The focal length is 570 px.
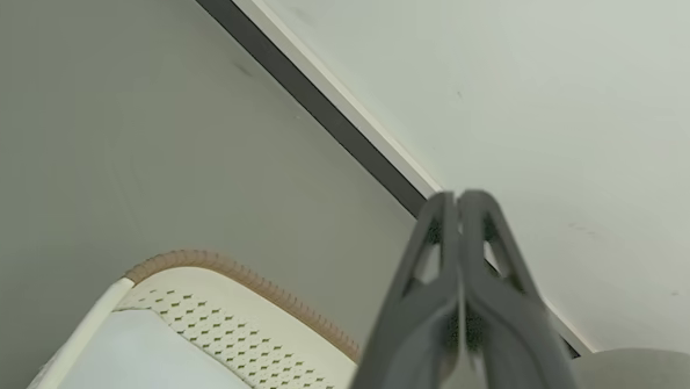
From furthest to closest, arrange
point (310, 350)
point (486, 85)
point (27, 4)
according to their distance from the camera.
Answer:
point (486, 85) > point (27, 4) > point (310, 350)

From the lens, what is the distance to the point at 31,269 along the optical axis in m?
0.506

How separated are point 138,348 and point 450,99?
463 millimetres

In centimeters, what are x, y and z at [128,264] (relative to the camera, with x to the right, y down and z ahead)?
(-19.5, 6.3, 56.2)

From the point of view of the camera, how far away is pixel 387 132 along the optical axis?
79.9 centimetres

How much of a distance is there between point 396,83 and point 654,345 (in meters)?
0.647

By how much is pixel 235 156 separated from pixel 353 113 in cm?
17.5

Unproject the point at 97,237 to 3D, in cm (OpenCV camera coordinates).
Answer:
(-21.8, 3.8, 55.4)

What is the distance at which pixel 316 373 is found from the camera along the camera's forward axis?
51.8cm

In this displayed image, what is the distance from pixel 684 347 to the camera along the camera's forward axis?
2.948ft

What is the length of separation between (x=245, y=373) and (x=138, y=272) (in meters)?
0.185

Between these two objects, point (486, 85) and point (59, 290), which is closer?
point (59, 290)

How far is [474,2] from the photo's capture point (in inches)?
25.16

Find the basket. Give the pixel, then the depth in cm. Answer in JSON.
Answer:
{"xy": [227, 312], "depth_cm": 47.9}

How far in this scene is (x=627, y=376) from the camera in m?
0.626

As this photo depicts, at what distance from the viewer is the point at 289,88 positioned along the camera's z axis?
797mm

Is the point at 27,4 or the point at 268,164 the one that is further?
the point at 268,164

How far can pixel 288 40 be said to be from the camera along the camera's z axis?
2.441 feet
